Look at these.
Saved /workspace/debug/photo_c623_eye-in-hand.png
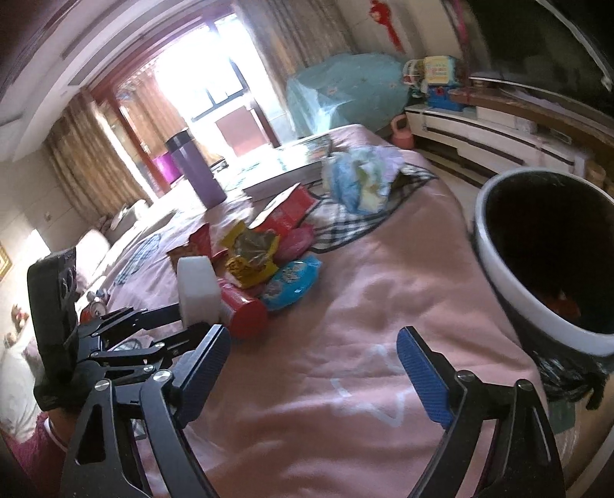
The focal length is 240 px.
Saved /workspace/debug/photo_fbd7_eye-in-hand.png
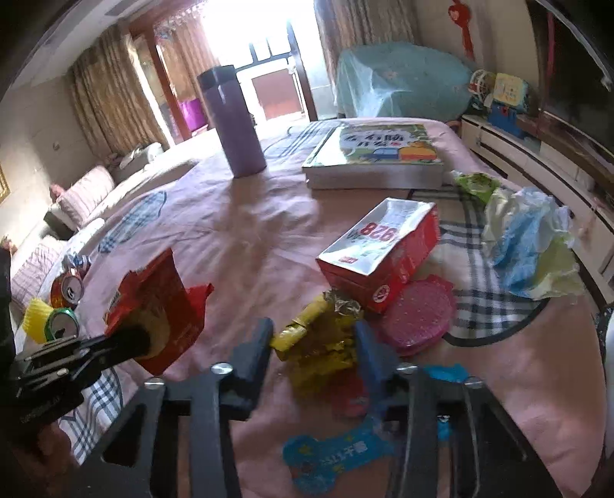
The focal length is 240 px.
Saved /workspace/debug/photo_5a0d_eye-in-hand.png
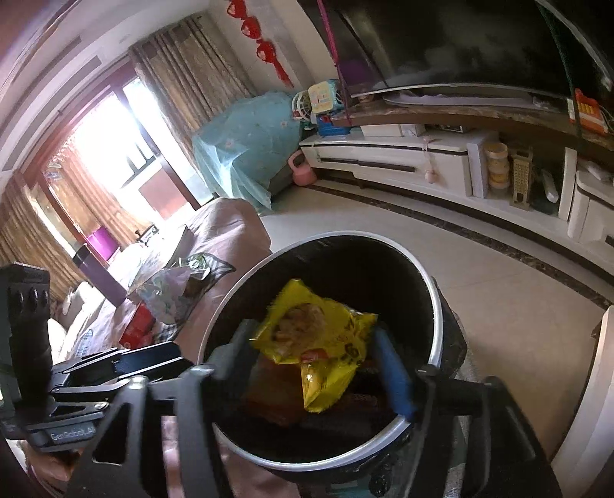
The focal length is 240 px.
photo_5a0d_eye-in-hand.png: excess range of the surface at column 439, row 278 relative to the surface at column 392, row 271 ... 19.7 in.
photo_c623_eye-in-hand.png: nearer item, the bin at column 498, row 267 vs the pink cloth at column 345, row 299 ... The bin.
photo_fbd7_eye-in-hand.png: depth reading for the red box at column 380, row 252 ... 5.2 in.
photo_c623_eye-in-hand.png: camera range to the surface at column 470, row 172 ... 39.1 in.
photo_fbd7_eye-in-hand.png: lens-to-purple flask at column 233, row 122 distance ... 11.8 in.
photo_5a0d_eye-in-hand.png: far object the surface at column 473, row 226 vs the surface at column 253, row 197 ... The surface at column 253, row 197.
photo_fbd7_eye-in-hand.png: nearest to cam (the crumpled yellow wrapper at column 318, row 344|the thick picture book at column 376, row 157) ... The crumpled yellow wrapper.
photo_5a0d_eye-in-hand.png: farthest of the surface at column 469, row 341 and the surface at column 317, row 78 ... The surface at column 317, row 78.
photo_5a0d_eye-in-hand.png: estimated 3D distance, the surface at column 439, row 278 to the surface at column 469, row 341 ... 9.7 in.
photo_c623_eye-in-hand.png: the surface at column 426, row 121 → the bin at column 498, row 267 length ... 55.9 in.
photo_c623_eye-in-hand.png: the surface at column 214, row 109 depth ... 113.5 in.
